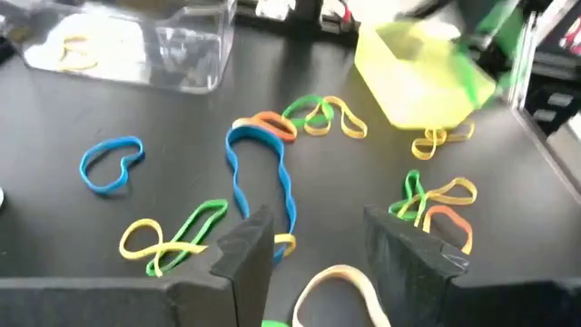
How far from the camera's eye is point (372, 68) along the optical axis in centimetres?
42.1

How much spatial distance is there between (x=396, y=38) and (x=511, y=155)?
0.807 feet

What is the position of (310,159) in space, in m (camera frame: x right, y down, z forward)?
(0.019, -0.008, 0.323)

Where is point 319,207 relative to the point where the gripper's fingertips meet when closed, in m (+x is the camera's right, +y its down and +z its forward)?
(0.015, 0.021, 0.175)

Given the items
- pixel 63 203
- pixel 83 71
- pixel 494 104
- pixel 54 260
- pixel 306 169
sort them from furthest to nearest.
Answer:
pixel 494 104 > pixel 83 71 > pixel 306 169 > pixel 63 203 > pixel 54 260

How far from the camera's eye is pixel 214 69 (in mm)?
348

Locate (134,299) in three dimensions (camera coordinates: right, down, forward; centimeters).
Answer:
(-1.9, 1.6, 3.5)

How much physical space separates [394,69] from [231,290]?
37.0 centimetres

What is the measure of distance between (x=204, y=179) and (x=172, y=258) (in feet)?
0.26

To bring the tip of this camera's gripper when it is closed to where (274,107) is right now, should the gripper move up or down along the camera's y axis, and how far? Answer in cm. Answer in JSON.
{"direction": "up", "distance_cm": 9.3}

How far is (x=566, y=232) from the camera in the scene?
0.32m

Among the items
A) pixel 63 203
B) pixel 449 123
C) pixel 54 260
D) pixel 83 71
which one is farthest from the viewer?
pixel 449 123

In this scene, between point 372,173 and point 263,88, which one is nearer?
point 372,173

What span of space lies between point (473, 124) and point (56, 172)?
0.51 m

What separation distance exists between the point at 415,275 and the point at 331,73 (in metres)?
0.41

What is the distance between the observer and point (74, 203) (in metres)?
0.24

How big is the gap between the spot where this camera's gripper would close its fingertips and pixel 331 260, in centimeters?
15.6

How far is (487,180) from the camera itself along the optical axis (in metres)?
0.35

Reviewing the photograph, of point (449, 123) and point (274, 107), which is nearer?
point (274, 107)

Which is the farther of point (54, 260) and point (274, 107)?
point (274, 107)

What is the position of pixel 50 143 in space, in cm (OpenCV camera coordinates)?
(-23.2, -2.2, 27.8)

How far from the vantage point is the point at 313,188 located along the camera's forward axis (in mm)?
298

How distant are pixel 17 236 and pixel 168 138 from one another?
142 mm

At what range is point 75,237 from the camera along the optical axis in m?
0.23

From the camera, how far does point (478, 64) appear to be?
1.821 feet

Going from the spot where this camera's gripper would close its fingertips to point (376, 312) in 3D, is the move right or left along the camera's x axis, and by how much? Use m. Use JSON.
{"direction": "right", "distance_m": 0.053}

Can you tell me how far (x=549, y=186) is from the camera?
36.6 cm
